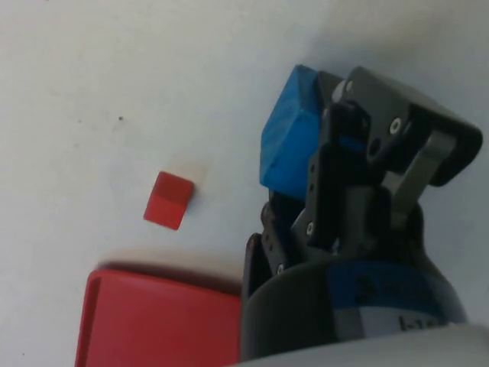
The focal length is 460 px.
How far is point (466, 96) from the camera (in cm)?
30.0
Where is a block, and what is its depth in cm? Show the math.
Pixel: (170, 196)
Opposite edges: (160, 224), (178, 177)
Apparent size = sqrt((178 - 160)**2 + (224 - 177)**2) = 50 px
Physical size ~ 3.9 cm
Distance from the camera = focal length * physical size / apparent size = 460 * 3.9 / 50 = 35.9 cm
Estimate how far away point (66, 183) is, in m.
0.382
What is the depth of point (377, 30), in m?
0.278
